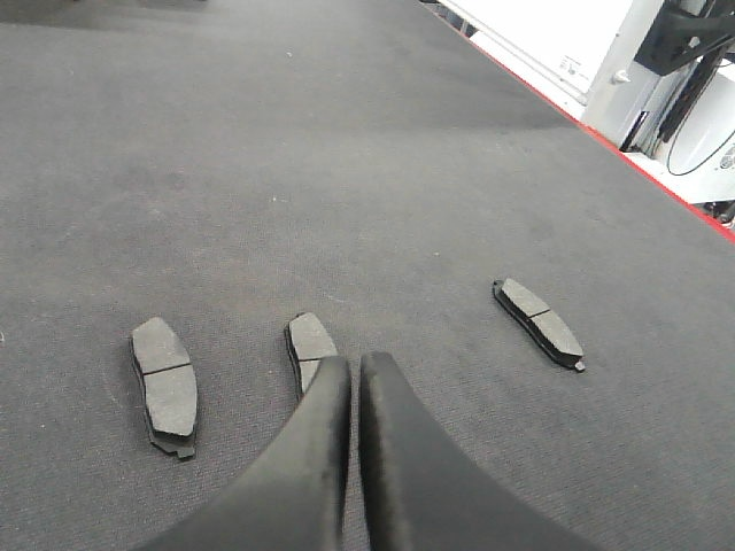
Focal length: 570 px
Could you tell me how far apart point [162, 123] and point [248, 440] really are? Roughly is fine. 42 cm
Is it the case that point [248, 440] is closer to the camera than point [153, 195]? yes
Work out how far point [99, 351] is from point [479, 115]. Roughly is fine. 70 cm
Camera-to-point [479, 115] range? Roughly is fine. 91 cm
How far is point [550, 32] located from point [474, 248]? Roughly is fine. 66 cm
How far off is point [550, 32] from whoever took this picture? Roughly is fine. 108 cm
